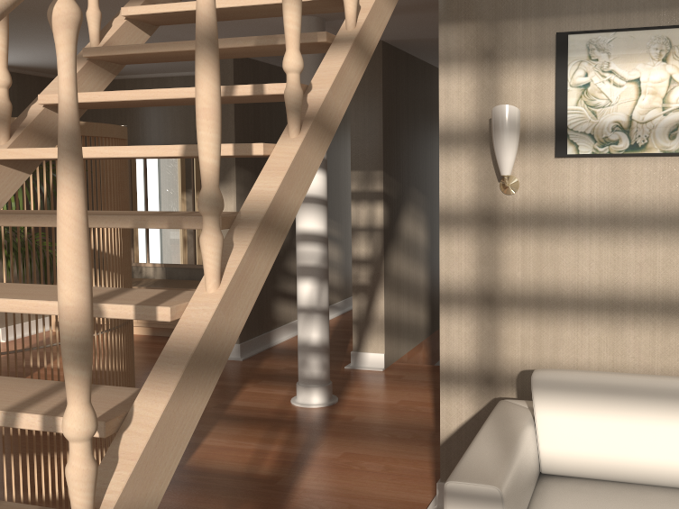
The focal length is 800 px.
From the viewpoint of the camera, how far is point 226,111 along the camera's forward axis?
6.19 m

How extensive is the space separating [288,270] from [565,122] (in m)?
4.33

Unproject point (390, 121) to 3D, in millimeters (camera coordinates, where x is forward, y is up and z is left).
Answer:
(5921, 994, -383)

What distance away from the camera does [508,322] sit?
3.27m

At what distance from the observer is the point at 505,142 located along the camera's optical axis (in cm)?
306

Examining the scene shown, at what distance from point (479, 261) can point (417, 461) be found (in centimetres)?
127

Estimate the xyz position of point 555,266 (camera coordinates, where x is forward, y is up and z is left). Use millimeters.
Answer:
(3180, -48, -868)

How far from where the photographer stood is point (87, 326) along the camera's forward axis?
1298 mm

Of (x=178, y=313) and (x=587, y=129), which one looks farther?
(x=587, y=129)

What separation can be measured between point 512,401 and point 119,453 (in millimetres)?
1919

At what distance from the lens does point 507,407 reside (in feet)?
9.66

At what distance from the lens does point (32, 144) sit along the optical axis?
2.45 m

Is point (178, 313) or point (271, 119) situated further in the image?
point (271, 119)

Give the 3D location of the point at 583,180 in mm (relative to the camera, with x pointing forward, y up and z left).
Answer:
(3106, 292, -967)

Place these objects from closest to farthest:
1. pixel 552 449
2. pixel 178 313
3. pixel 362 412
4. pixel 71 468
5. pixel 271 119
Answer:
pixel 71 468 < pixel 178 313 < pixel 552 449 < pixel 362 412 < pixel 271 119

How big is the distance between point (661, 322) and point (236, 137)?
12.9 feet

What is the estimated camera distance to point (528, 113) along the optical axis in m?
3.16

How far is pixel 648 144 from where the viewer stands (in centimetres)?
299

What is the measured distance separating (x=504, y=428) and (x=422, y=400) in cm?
242

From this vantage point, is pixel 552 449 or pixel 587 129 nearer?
pixel 552 449

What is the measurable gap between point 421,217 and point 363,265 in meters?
1.08

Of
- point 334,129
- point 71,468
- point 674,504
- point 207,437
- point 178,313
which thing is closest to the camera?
point 71,468

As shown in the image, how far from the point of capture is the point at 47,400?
1592 mm
